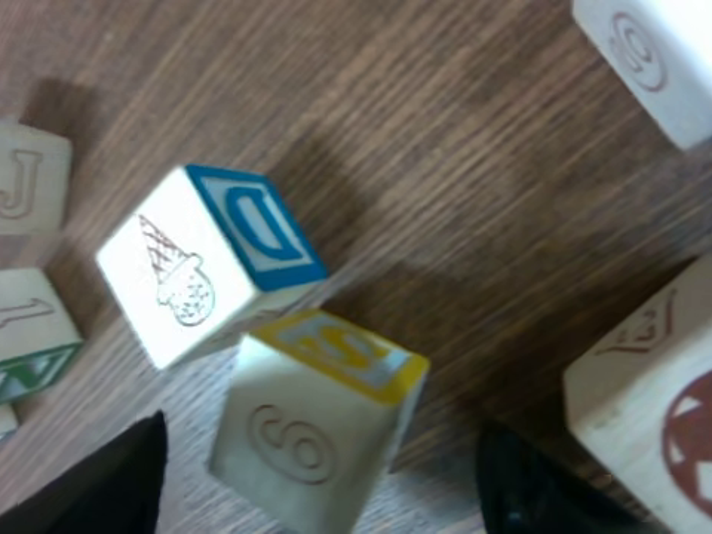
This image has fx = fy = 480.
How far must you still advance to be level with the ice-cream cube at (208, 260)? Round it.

Something like 1 cm.

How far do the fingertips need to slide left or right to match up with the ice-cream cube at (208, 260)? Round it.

2 cm left, approximately.

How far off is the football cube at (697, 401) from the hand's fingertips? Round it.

roughly 6 cm

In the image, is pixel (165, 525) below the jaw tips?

Yes.

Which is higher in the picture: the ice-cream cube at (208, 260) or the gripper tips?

The ice-cream cube at (208, 260) is higher in the picture.

